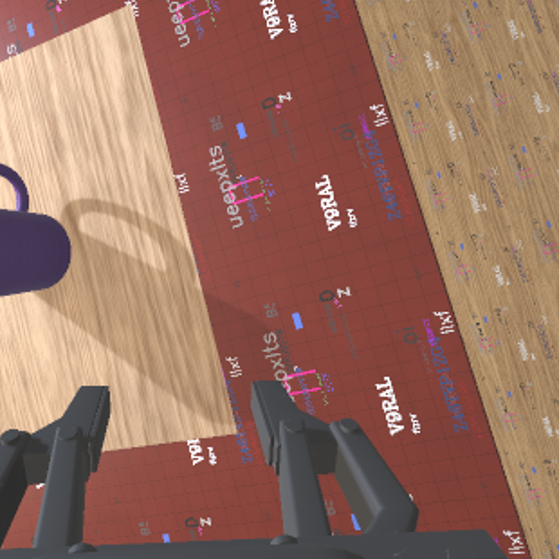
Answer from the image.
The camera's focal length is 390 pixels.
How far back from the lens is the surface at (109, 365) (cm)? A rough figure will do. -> It's roughly 33 cm from the lens.
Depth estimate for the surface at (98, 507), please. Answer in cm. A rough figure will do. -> It's roughly 34 cm from the lens.
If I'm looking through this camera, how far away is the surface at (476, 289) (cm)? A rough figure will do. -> Depth: 113 cm.
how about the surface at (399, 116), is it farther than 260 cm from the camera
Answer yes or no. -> No
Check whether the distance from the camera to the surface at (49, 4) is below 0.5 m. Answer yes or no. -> Yes
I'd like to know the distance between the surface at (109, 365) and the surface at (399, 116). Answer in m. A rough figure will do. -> Just about 1.01 m.
